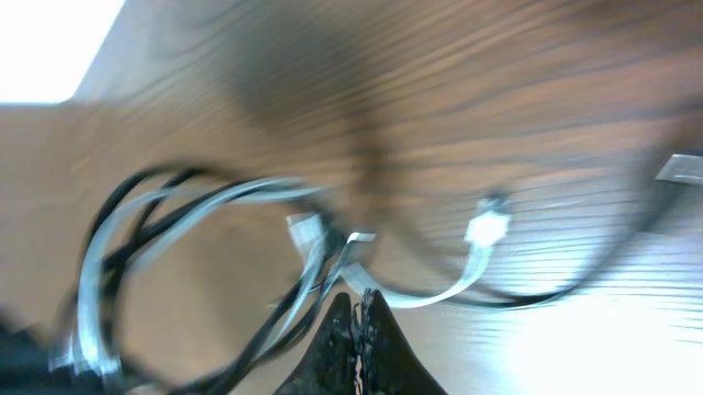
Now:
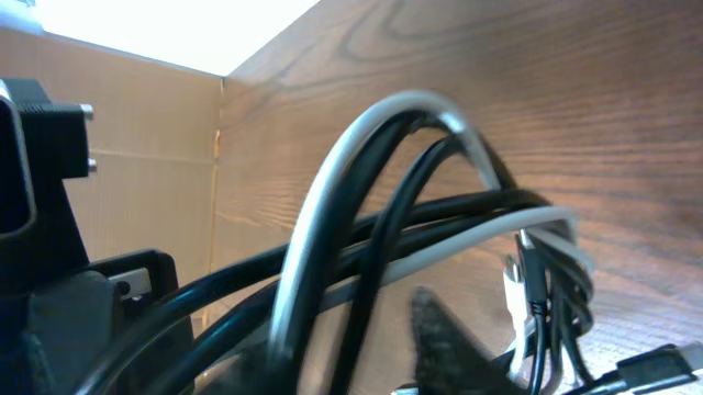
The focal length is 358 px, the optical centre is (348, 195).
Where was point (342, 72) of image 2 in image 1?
[164, 71]
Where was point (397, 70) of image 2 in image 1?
[206, 57]
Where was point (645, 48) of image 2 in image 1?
out of view
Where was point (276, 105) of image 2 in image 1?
[120, 120]
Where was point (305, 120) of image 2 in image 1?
[149, 127]
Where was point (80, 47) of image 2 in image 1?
out of view
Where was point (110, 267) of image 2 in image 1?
moved
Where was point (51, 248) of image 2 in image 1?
moved
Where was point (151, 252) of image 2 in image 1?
moved
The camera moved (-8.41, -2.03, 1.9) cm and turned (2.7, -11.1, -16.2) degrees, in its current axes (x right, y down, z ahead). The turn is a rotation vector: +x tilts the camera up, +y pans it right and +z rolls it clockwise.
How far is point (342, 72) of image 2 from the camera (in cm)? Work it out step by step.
In image 1: (164, 71)
Lens distortion: small
Corrected for the turn = (164, 71) rotated by (-2.7, 11.1, 16.2) degrees = (281, 64)
Parallax in x = 281 - 342 = -61 px
Pixels from centre = 281 - 348 = -67 px
Depth = (focal length × move right - pixels from centre × move ahead) / parallax = (358 × (-8.41) - (-67) × 1.9) / (-61) = (-3010.78 - (-127.3)) / (-61) = -2883.48 / (-61) = 47.3 cm
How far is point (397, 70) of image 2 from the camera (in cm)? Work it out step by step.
In image 1: (206, 57)
Lens distortion: small
Corrected for the turn = (206, 57) rotated by (-2.7, 11.1, 16.2) degrees = (321, 59)
Parallax in x = 321 - 397 = -76 px
Pixels from centre = 321 - 348 = -27 px
Depth = (focal length × move right - pixels from centre × move ahead) / parallax = (358 × (-8.41) - (-27) × 1.9) / (-76) = (-3010.78 - (-51.3)) / (-76) = -2959.48 / (-76) = 38.9 cm
